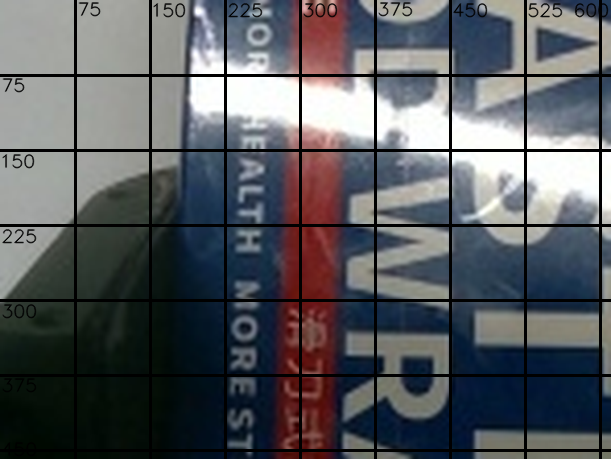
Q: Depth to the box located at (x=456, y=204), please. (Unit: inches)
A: 3.3 inches
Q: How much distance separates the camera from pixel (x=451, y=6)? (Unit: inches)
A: 3.4 inches
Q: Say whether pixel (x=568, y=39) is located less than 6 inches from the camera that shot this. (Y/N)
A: Y
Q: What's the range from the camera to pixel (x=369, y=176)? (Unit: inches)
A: 3.4 inches
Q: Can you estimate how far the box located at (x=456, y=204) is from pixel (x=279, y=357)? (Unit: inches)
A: 0.9 inches
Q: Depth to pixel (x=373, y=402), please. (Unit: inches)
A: 3.2 inches
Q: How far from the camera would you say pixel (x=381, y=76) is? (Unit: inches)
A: 3.4 inches
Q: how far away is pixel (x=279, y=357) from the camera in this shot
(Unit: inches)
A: 3.3 inches
